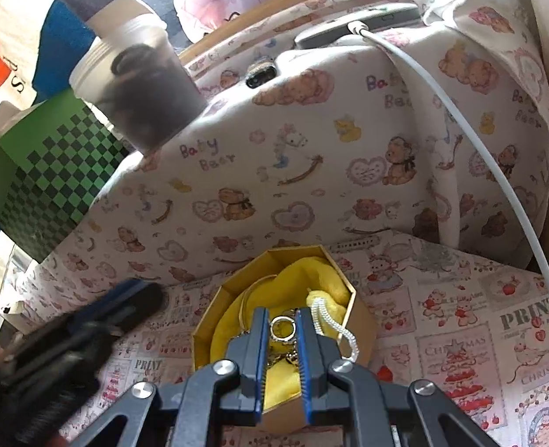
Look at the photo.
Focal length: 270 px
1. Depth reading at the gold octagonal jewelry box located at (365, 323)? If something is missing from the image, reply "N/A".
0.136 meters
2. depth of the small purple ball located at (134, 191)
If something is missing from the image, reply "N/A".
N/A
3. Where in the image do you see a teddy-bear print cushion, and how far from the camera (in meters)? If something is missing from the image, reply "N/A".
(328, 169), 0.179 meters
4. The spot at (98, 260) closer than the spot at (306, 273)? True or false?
false
